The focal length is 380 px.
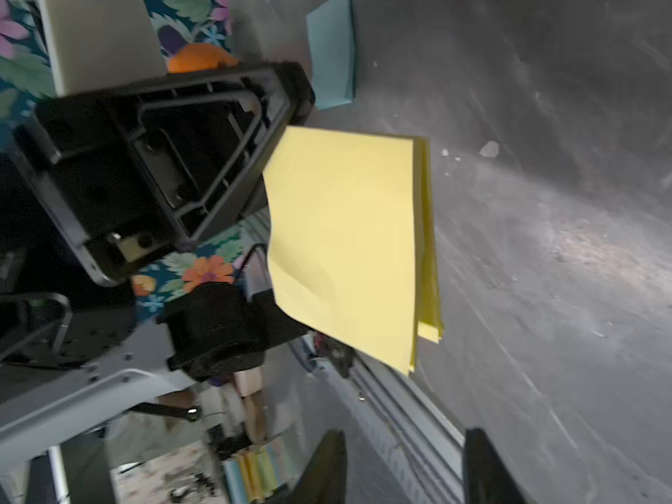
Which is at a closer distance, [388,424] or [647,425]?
[647,425]

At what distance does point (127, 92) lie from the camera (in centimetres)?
16.1

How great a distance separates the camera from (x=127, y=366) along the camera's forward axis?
14.84 inches

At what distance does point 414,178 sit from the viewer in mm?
116

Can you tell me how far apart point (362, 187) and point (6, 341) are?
0.816 feet

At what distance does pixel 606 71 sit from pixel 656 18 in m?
0.022

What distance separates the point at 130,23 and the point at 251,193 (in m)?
0.094

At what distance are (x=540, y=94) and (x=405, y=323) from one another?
0.121 metres

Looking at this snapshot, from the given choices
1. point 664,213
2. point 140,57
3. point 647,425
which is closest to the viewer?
point 664,213

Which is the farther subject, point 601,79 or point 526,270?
point 526,270

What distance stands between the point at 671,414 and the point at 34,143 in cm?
27.7

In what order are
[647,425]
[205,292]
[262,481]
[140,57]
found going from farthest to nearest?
[262,481] → [205,292] → [140,57] → [647,425]

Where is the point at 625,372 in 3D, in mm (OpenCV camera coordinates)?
(132, 51, 160)

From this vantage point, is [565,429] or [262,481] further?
[262,481]

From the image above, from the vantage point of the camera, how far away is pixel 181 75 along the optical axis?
0.512 feet

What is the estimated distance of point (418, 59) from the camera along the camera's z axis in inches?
9.19

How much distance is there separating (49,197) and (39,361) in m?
0.155

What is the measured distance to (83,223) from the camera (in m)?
0.165

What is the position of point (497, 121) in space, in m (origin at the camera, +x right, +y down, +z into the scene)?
(0.086, -0.064, 0.191)

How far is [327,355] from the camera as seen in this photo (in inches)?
18.25

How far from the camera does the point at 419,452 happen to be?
0.340m

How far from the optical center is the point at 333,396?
0.501m

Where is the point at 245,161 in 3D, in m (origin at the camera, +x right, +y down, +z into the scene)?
(-0.035, -0.034, 0.159)
